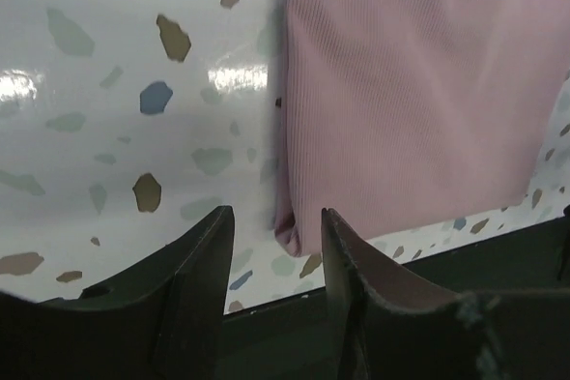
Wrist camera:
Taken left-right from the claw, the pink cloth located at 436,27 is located 0.09 m right.
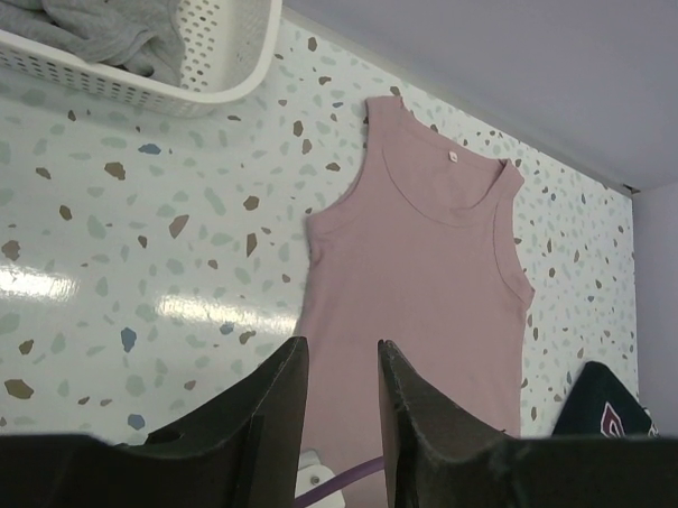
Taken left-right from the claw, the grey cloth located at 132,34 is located 0.18 m left.
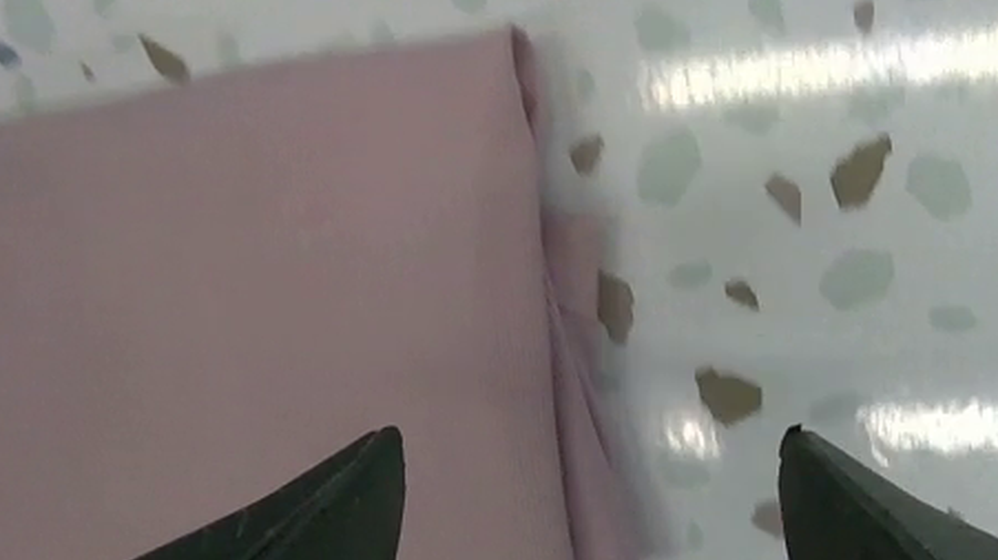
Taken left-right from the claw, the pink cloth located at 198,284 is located 0.12 m left.
